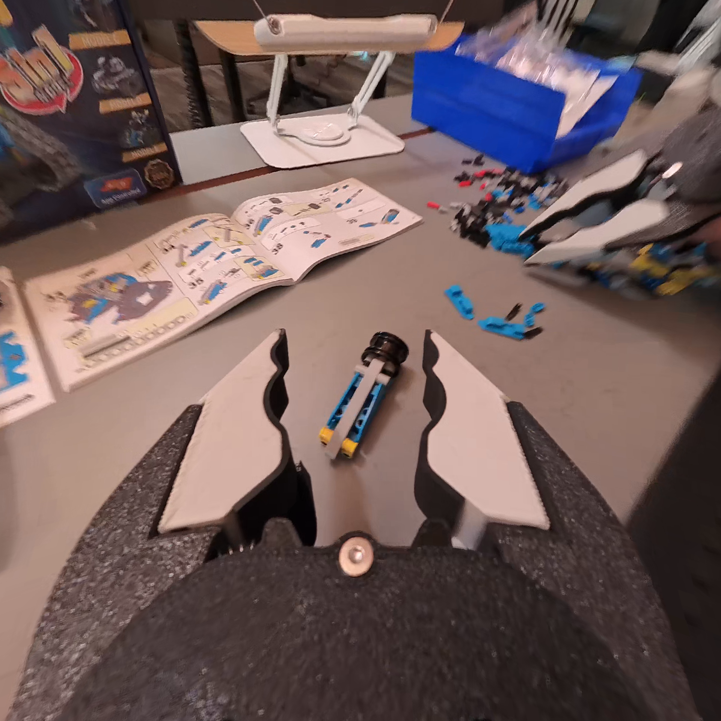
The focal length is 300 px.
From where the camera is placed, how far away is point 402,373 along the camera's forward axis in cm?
23.6

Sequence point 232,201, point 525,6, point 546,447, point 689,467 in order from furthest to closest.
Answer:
point 525,6 → point 232,201 → point 689,467 → point 546,447

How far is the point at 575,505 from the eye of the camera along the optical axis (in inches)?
2.50

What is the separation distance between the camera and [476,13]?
0.385 m

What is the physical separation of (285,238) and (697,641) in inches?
14.81

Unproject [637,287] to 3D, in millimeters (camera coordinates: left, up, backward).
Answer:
(-297, 78, -324)

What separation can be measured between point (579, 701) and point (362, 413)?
0.162 meters

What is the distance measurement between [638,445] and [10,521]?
0.388 meters

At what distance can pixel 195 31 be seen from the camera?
247.8cm

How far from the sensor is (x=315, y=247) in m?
0.297

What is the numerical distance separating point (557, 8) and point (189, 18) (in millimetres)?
4618

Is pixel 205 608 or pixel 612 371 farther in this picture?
pixel 612 371

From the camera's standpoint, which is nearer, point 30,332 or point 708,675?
point 708,675

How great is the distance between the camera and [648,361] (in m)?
0.264

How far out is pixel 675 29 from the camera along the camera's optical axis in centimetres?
197.5

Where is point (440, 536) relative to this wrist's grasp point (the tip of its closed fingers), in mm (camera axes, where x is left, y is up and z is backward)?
(-15, -48, 95)

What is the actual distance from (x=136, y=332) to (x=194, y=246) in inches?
3.90

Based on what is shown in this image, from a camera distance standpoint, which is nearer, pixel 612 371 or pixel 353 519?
pixel 353 519

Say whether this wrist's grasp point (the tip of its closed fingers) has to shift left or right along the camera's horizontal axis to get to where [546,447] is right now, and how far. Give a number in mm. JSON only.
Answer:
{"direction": "right", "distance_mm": 47}

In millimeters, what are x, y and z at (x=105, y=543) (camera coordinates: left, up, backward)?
(48, -34, -57)

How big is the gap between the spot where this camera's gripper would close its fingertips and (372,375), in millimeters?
56

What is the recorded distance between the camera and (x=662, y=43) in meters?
2.021

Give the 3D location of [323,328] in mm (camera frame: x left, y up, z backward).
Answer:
(31, 27, -256)

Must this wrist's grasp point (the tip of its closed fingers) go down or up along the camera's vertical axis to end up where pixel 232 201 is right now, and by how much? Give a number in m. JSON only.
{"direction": "up", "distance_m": 0.173}

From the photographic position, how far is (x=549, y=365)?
0.253 m

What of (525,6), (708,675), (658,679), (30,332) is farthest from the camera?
(525,6)

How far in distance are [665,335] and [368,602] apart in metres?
0.377
